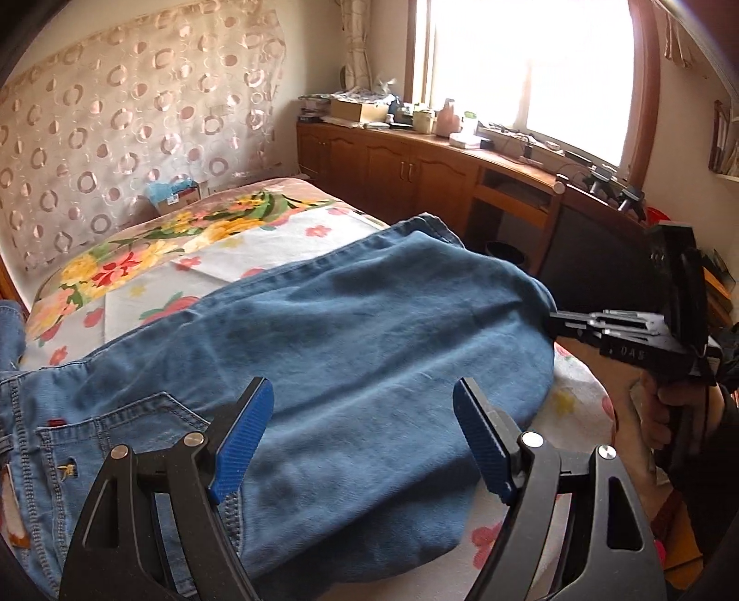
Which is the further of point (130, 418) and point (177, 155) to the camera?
point (177, 155)

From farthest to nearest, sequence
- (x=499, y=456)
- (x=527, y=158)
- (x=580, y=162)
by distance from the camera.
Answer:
(x=527, y=158) > (x=580, y=162) > (x=499, y=456)

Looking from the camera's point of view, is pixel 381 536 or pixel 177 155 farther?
pixel 177 155

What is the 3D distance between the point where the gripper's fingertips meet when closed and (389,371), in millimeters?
58

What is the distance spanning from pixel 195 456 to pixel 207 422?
0.105 meters

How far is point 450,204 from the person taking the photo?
1.249 metres

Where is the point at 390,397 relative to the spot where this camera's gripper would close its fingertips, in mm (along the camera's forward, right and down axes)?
(33, 16, 14)

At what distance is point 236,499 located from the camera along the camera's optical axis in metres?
0.114

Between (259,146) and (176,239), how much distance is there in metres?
1.168

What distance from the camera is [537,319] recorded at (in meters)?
0.222

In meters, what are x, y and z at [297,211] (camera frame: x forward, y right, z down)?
(1.050, -0.256, -0.396)

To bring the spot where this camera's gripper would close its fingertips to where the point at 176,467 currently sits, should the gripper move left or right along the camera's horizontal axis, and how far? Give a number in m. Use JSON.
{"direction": "left", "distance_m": 0.049}

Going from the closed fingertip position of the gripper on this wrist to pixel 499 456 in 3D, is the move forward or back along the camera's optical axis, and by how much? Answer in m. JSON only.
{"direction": "back", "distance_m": 0.063}

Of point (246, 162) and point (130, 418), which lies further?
point (246, 162)

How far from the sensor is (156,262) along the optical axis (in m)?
0.783

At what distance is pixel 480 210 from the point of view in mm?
1234

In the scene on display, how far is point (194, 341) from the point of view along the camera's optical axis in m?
0.186

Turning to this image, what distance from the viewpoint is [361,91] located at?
1511 mm

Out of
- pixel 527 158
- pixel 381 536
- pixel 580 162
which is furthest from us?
pixel 527 158

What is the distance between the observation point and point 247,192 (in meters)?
1.201

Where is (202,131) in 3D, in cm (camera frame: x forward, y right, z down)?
(135.5, -102.3, -116.3)

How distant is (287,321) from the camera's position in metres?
0.211

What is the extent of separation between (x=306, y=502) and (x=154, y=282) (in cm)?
30.1

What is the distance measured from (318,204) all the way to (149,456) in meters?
1.142

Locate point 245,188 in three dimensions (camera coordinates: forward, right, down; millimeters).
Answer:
(1237, -580, -613)

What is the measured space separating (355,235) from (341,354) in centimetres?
21.1

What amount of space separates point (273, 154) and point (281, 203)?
0.986 meters
